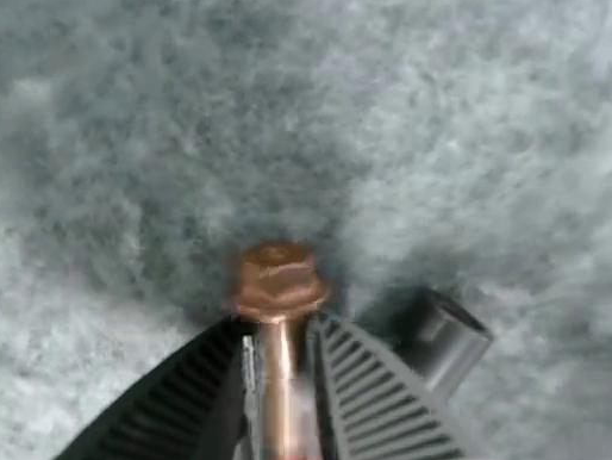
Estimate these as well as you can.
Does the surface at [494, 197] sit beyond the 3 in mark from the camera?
yep
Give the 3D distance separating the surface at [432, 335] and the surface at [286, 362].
Close to 1.2 in.
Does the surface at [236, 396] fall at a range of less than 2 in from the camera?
nope
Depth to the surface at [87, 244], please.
Its depth is about 4.2 in.
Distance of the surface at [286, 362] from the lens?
4.4 in.
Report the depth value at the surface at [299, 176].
The surface at [299, 176] sits about 4.3 in away.
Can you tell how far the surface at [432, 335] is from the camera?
Looks like 4.3 in.
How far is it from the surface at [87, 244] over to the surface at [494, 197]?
Around 3.3 in, point to point.
